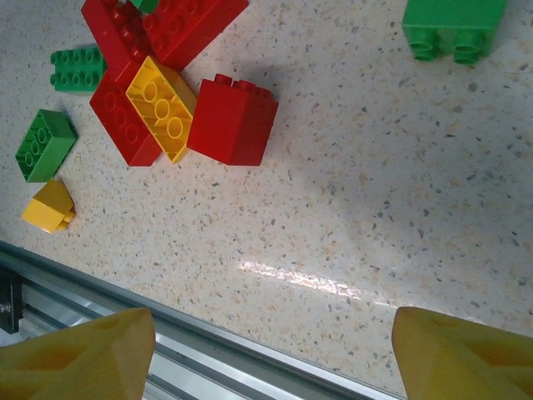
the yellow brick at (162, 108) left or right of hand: left
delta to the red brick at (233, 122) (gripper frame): left 0.8 inches; up 1.4 inches; forward 3.8 inches
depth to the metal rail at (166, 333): 9.8 inches
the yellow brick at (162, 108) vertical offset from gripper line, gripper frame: up 1.4 inches
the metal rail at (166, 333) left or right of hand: left
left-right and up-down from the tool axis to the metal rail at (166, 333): left 3.2 inches; down 5.1 inches
